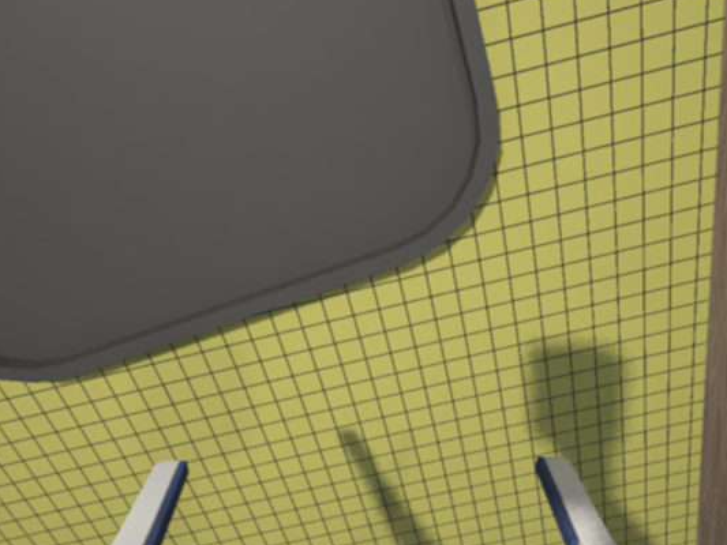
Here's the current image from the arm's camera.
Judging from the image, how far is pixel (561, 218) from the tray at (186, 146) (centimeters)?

15.0 centimeters.

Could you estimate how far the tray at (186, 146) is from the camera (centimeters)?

19.1 centimeters.

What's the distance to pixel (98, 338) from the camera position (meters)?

0.220 meters.

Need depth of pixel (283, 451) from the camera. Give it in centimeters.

25.3 centimeters.

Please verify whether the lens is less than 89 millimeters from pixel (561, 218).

No.

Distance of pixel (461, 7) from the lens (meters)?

0.171 meters.

